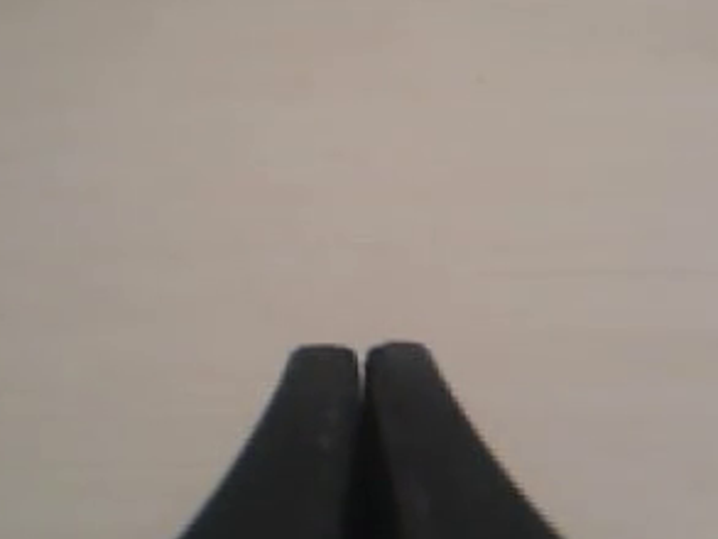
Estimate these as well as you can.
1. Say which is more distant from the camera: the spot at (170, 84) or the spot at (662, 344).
That would be the spot at (170, 84).
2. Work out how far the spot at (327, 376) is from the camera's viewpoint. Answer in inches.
Close to 4.3 inches.
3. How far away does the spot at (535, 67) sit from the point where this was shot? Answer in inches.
Maybe 22.9 inches.
